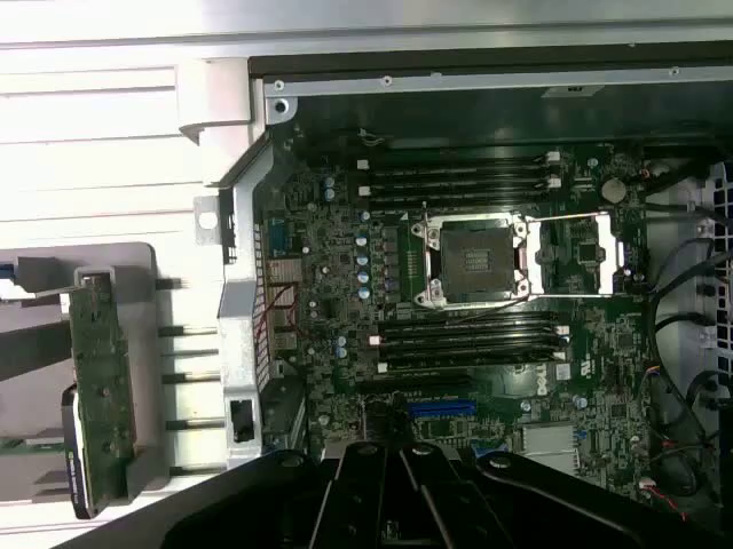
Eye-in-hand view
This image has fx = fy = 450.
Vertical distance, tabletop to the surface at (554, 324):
1.6cm
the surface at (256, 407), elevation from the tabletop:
16.5cm
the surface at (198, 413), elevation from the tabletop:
0.0cm
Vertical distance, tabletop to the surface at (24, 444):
2.3cm
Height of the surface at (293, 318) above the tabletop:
3.3cm
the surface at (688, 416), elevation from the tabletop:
2.4cm
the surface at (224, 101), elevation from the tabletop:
16.7cm
